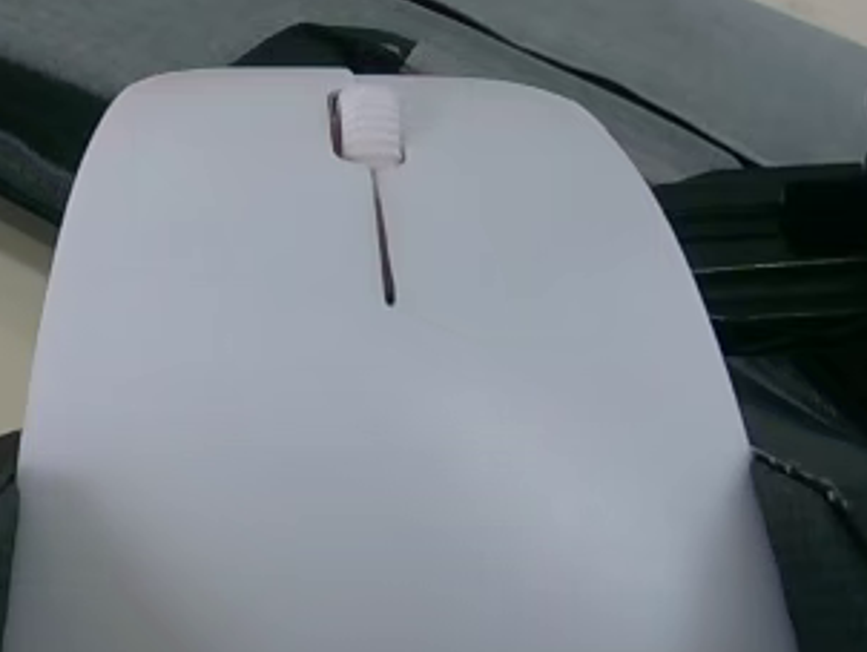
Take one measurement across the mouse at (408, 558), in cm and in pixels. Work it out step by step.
Actual span ≈ 5.0 cm
Edge pixels: (15, 558), (770, 558)
Span in the image = 770 - 15 = 755 px
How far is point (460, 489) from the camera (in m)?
0.07
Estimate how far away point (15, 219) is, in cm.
25.0
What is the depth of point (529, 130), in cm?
10.4
